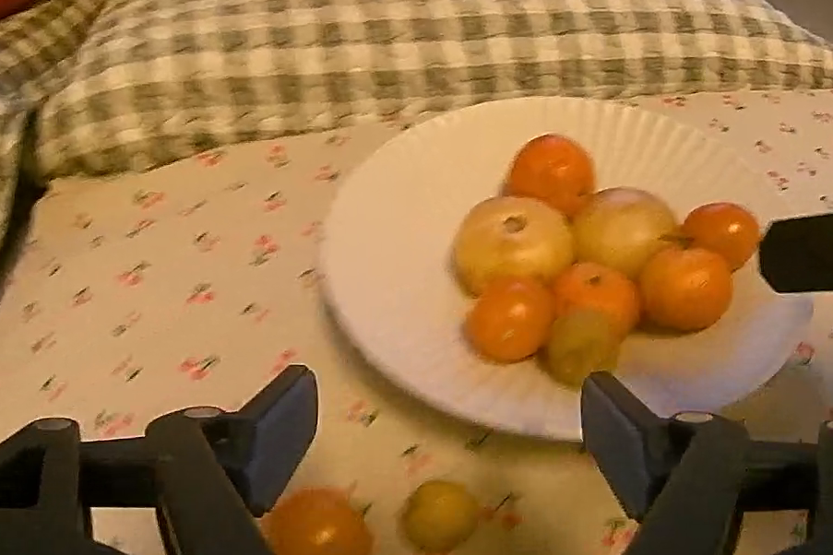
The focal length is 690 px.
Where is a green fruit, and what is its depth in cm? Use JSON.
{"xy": [585, 341], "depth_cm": 23.6}
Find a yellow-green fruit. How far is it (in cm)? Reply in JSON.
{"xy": [441, 515], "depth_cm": 21.4}
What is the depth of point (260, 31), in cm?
40.4
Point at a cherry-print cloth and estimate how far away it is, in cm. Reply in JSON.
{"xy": [159, 291], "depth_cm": 32.0}
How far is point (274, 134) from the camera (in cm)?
41.4
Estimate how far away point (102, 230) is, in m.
0.35
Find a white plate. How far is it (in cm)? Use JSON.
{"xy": [395, 295], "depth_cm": 27.8}
